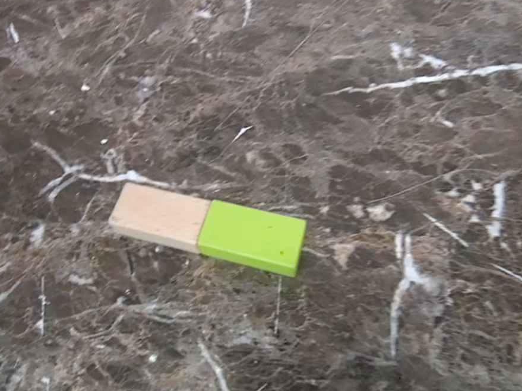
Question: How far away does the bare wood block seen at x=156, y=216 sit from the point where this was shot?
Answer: Approximately 246 millimetres

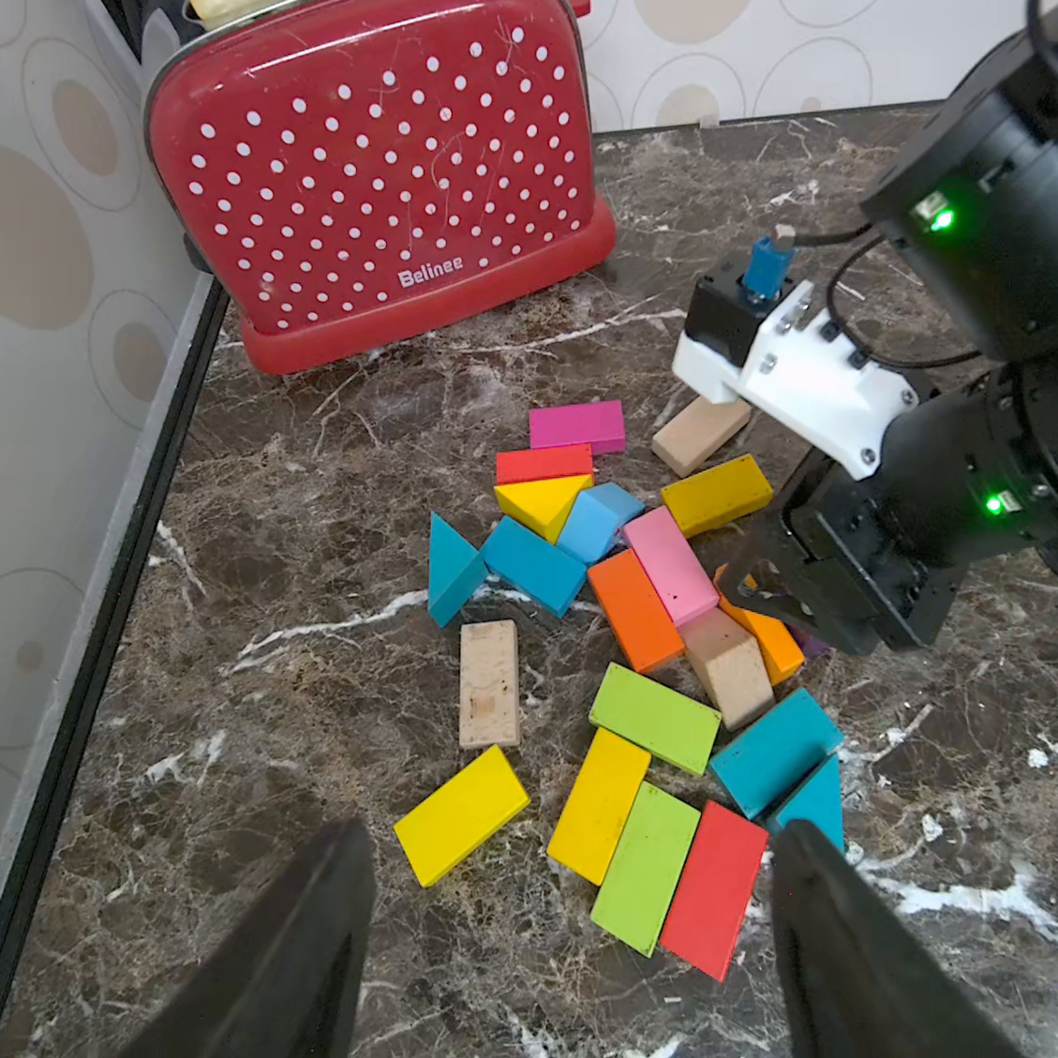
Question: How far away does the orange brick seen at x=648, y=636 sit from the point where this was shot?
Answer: Approximately 333 millimetres

